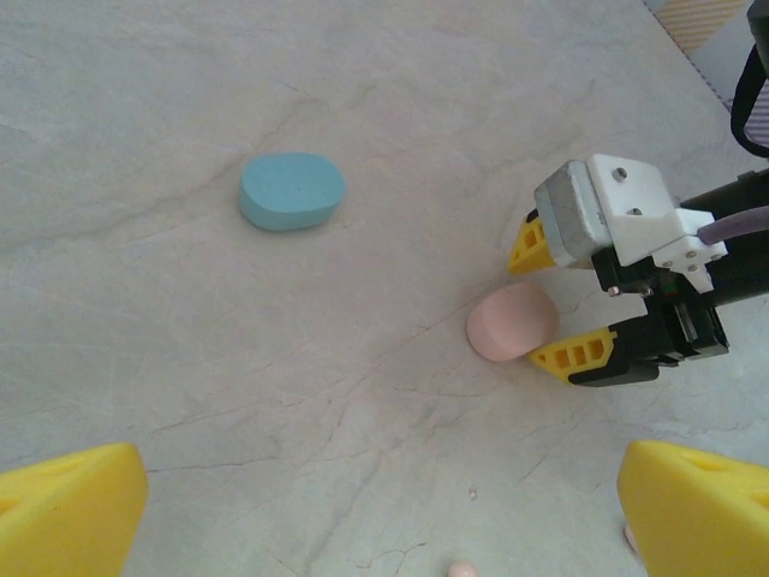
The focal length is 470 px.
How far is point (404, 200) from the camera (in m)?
0.322
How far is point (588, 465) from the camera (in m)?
0.281
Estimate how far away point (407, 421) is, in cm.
25.2
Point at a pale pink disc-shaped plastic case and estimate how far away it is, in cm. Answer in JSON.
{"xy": [517, 319], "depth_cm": 28.0}
